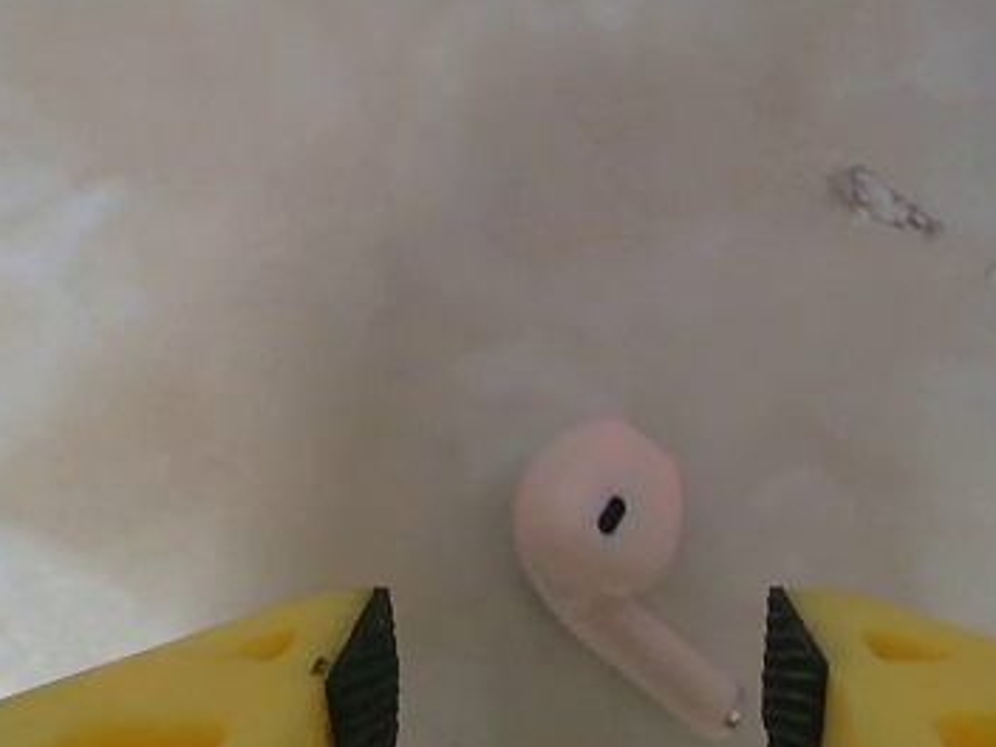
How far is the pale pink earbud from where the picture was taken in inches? Around 4.3 in
